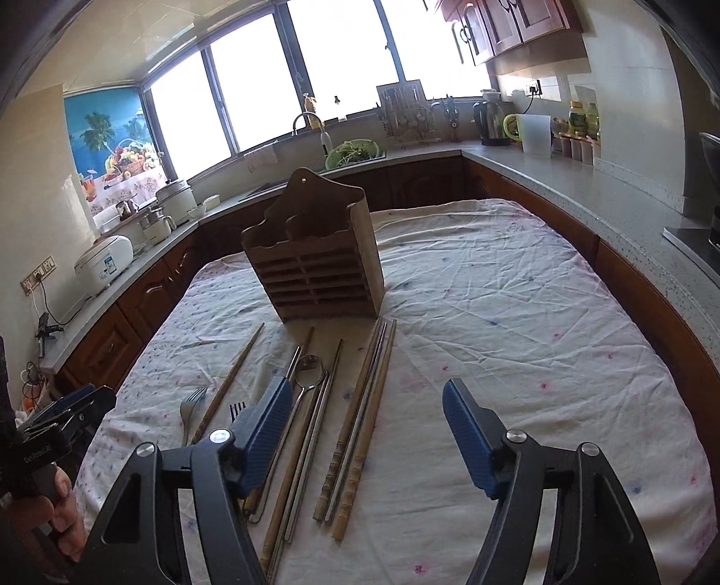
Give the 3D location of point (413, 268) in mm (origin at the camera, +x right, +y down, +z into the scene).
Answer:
(70, -60, 401)

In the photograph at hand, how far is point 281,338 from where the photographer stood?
345mm

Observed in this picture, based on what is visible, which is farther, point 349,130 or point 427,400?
point 349,130

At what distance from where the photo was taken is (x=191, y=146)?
1637mm

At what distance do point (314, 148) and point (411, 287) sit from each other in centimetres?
156.2

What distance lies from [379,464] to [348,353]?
13.3 centimetres

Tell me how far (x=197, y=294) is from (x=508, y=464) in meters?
0.65

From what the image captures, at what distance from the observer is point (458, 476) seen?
6.57 inches

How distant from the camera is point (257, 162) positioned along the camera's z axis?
1.57m

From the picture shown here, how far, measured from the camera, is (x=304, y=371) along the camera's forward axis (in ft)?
0.89

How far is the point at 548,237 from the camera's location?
14.76 inches

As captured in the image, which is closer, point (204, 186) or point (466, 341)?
point (466, 341)

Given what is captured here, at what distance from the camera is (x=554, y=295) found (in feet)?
0.91

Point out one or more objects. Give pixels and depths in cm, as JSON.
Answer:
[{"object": "wooden holder", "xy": [314, 266], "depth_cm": 30.7}]

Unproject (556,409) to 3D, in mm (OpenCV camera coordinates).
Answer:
(158, 83, 179)

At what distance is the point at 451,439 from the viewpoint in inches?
7.58

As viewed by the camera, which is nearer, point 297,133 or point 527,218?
point 527,218

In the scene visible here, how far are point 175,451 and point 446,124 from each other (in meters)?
1.69
